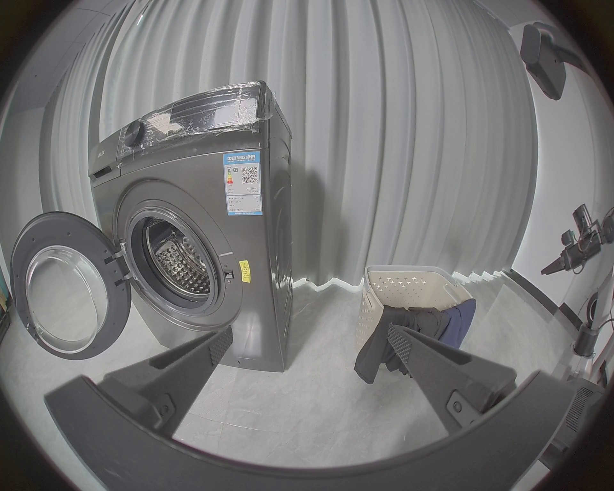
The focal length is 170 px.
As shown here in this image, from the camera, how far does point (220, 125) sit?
0.715 feet

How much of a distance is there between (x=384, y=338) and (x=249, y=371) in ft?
1.720

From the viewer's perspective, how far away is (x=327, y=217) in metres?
0.868

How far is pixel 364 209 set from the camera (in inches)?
33.65

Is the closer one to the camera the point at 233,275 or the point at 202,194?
the point at 202,194

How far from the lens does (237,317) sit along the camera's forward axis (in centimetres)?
40.4

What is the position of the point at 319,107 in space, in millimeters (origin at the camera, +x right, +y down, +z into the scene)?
(63, -666, 659)

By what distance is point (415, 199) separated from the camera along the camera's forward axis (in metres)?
0.860

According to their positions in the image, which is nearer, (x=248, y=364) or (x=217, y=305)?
(x=217, y=305)

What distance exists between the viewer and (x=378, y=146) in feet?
2.274

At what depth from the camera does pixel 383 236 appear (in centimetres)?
93.2

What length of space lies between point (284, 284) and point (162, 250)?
0.471 metres

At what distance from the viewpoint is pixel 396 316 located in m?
0.387

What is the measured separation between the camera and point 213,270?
34.8 centimetres

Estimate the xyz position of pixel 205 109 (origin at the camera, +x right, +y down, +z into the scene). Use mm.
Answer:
(-177, -235, 210)

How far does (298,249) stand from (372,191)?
521 millimetres

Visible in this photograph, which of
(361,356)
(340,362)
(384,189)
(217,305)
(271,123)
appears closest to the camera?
(271,123)

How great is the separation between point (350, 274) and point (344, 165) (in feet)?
2.179

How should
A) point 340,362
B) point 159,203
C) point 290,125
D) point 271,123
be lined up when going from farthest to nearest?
point 290,125
point 340,362
point 159,203
point 271,123

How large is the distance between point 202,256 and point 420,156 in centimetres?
111.1

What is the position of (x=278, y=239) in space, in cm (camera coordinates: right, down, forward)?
(-6.8, -1.3, 39.9)

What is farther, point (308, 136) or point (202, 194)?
point (308, 136)

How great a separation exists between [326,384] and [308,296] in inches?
20.86
